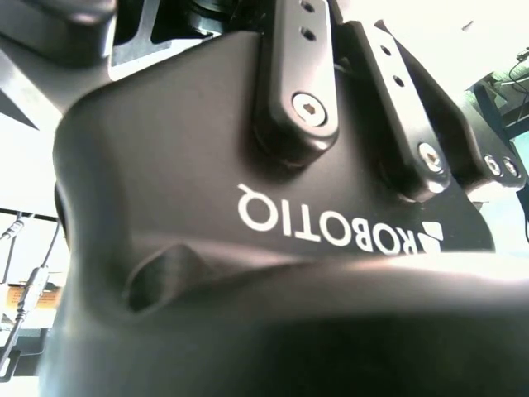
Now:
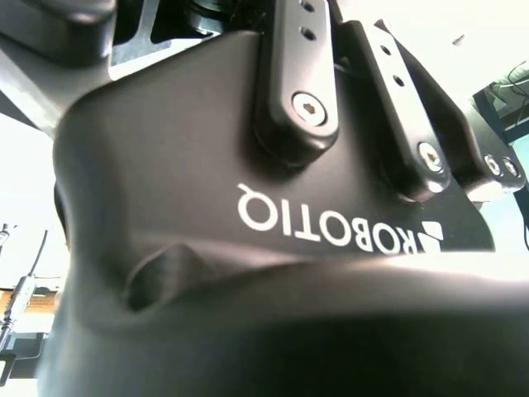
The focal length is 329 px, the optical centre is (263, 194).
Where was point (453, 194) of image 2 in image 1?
on the gripper
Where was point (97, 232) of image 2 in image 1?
on the gripper
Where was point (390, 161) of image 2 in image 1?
on the gripper
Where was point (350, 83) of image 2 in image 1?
on the gripper
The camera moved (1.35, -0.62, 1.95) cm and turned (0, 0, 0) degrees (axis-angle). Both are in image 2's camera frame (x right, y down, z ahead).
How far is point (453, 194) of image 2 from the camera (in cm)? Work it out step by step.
In image 1: it moves with the camera, so can't triangulate
Depth by eye ≈ 10.1 cm
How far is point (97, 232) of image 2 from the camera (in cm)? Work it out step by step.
In image 1: it moves with the camera, so can't triangulate
Depth by eye ≈ 6.1 cm
